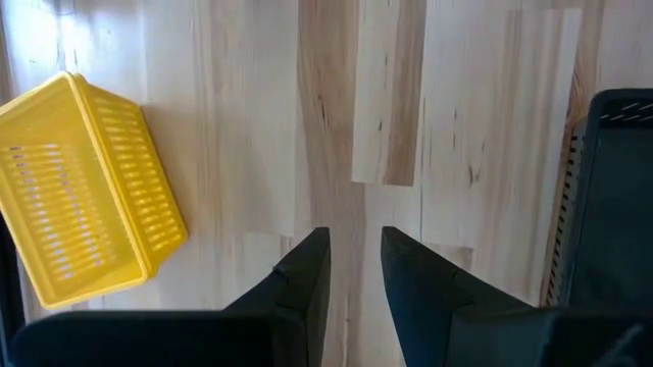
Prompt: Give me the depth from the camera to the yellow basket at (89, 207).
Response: approx. 30.0 cm

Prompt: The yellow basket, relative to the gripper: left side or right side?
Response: left

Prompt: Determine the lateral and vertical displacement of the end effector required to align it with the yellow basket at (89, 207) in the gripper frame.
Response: left: 23.1 cm, down: 6.5 cm

